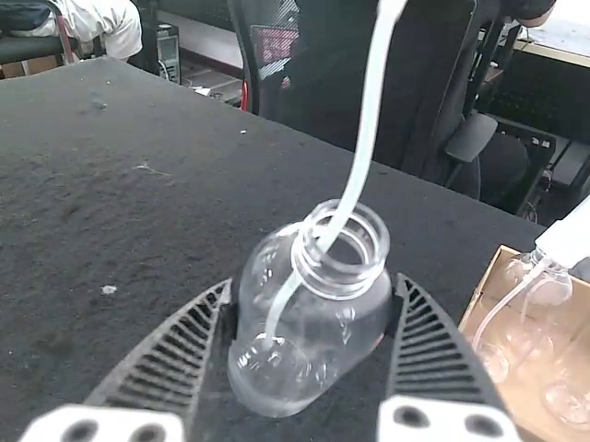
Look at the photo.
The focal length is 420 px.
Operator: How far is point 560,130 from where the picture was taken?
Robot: 1.76 metres.
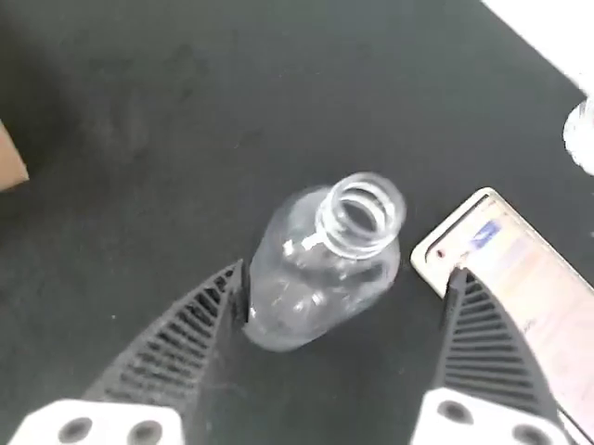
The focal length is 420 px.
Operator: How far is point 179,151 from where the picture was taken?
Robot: 0.23 metres.
